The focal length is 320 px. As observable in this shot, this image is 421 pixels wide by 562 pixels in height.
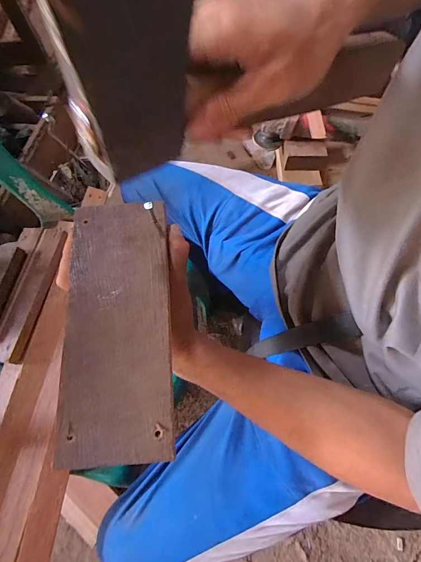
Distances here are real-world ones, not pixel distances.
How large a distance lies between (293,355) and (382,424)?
0.13 metres

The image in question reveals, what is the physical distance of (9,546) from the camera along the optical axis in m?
0.39

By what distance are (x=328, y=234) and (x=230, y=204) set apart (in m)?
0.17

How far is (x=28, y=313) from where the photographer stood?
1.565ft

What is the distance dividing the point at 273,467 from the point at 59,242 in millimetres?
444

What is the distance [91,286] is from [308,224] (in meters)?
0.28

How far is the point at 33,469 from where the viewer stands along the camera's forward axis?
0.42 meters

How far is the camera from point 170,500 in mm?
394

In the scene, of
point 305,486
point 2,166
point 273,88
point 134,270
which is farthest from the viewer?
point 2,166

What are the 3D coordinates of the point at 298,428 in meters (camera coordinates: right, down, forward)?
(0.072, 0.120, 0.264)

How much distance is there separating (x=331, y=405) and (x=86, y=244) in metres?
0.25

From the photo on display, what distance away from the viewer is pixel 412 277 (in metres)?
0.27

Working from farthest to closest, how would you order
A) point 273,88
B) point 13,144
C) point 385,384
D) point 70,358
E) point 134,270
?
point 13,144
point 385,384
point 134,270
point 70,358
point 273,88

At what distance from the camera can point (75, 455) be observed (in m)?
0.22

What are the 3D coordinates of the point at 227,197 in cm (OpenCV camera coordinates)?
(2.6, -12.8, 49.6)

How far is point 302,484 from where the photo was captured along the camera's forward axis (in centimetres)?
35.7

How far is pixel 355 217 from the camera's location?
0.28m

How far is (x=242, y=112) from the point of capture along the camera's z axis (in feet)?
0.67

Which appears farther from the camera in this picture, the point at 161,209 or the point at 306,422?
the point at 161,209

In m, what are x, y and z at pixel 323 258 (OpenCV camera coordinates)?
(0.128, -0.025, 0.369)

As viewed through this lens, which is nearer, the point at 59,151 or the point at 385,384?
the point at 385,384

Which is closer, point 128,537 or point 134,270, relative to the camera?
point 134,270

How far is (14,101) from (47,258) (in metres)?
0.94
